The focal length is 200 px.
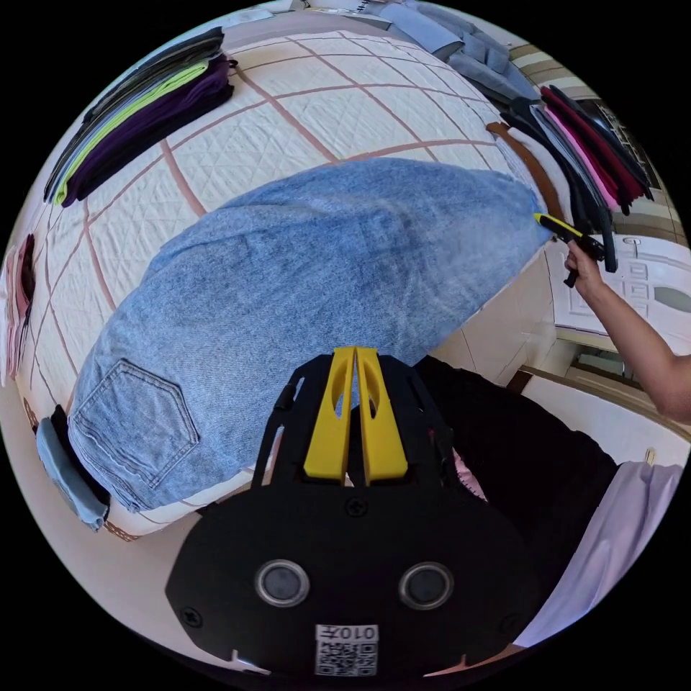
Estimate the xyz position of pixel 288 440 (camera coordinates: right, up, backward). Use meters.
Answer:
(-0.022, -0.033, -0.070)

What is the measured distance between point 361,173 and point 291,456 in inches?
11.44

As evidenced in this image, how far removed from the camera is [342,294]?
21.2 cm

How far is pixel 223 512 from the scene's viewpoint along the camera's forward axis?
42mm

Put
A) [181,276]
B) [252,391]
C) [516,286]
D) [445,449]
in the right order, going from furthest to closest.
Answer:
[516,286] → [252,391] → [181,276] → [445,449]

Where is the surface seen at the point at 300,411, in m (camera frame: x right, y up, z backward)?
(-0.020, -0.024, -0.081)

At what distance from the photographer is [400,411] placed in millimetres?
81

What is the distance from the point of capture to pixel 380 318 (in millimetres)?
228

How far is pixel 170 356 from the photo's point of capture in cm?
17.8

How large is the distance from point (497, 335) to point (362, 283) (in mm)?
1483

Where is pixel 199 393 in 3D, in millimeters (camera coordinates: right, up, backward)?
(-174, -48, -197)

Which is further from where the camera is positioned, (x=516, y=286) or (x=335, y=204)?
(x=516, y=286)

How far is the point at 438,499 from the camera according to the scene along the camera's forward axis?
4.6cm

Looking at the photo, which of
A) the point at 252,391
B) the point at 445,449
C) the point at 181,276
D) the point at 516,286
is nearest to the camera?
the point at 445,449

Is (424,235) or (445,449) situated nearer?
(445,449)

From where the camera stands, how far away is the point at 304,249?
190 mm

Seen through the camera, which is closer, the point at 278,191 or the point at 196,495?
the point at 278,191

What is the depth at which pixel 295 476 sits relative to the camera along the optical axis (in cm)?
5.9

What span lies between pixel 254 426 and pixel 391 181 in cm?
35.4

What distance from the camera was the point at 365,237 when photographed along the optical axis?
0.677 ft

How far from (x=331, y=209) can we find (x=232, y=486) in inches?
15.71

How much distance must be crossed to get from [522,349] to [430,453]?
2.079m

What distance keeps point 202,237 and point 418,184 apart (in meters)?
0.274
